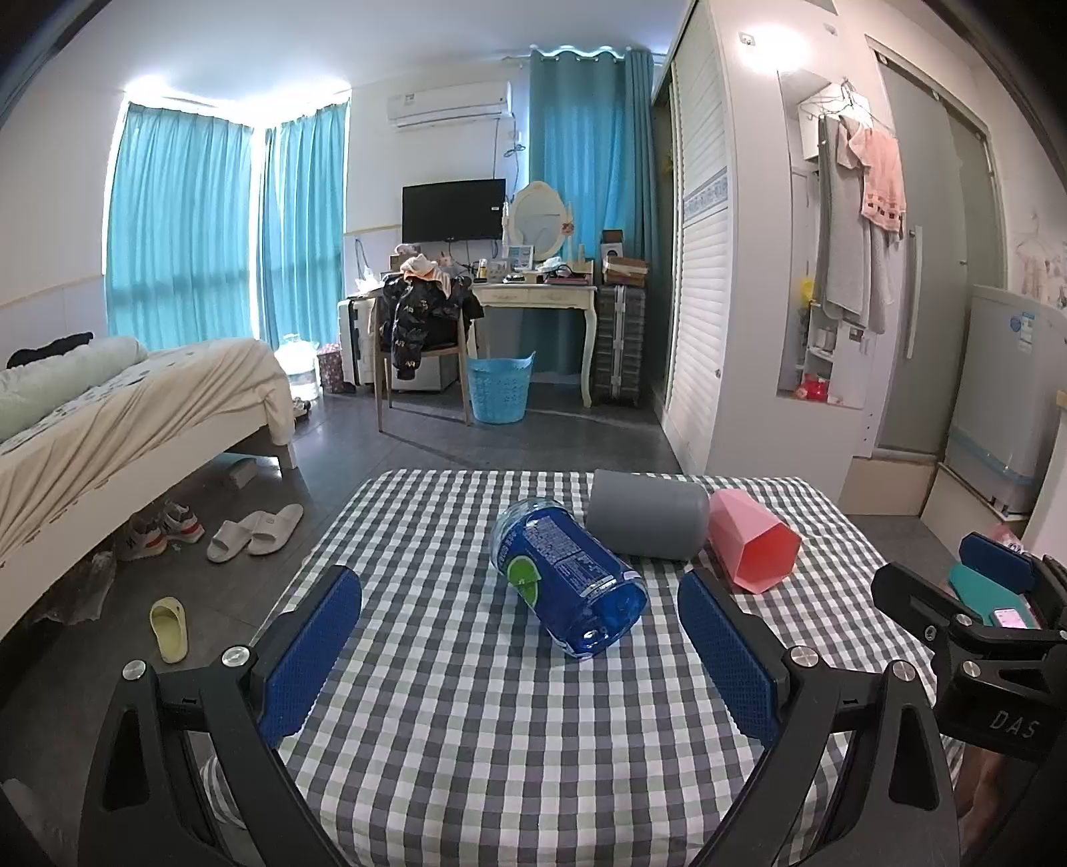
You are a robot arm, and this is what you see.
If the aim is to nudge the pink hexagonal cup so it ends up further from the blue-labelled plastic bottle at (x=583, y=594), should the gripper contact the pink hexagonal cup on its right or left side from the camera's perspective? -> left
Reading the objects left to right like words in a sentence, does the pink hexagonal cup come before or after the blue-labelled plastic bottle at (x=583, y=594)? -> after
